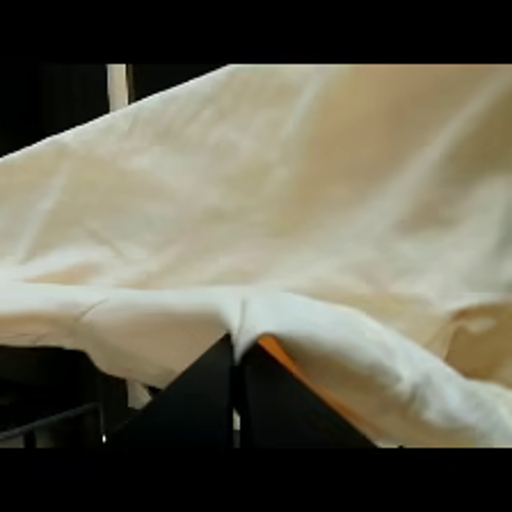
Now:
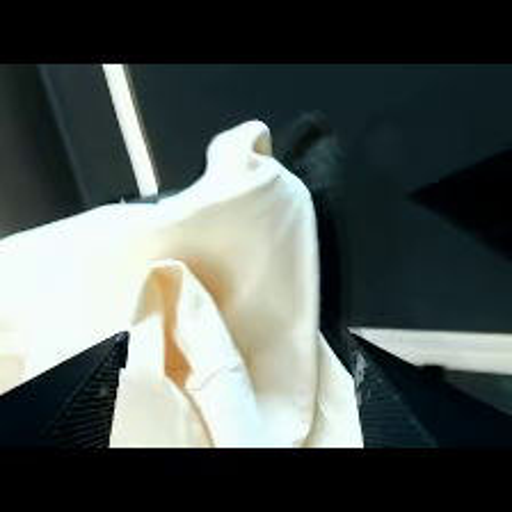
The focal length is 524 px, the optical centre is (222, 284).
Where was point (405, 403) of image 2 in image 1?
on the gripper
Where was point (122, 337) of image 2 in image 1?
on the gripper
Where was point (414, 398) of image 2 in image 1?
on the gripper
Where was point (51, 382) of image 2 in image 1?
on the gripper
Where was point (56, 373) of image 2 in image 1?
on the gripper
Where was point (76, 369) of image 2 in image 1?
on the gripper
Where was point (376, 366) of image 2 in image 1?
on the gripper
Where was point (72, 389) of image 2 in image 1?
on the gripper
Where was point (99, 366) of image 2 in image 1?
on the gripper
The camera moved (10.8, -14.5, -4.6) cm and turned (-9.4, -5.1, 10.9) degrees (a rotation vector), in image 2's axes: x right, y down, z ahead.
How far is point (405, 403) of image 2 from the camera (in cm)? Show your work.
Match in image 1: it moves with the camera, so can't triangulate
Depth by eye ≈ 12.1 cm
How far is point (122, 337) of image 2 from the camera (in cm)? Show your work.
Match in image 1: it moves with the camera, so can't triangulate
Depth by eye ≈ 16.3 cm
